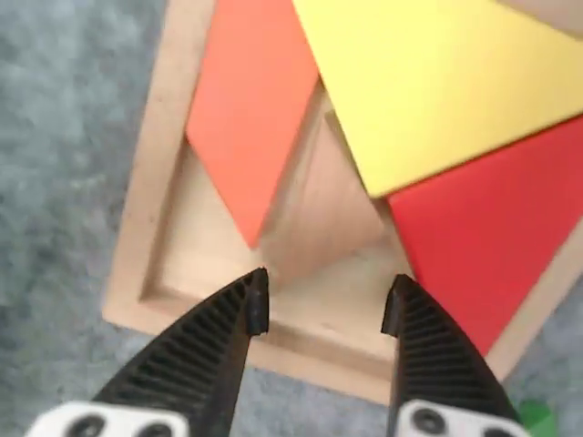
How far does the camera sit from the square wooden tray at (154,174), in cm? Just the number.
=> 11.2
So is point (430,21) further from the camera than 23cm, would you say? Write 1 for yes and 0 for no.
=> 0
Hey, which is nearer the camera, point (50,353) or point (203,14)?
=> point (203,14)
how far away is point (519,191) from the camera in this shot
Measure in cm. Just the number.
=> 10.4
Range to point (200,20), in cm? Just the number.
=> 10.0
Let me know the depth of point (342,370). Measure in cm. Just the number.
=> 12.5
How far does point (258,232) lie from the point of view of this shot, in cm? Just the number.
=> 11.7
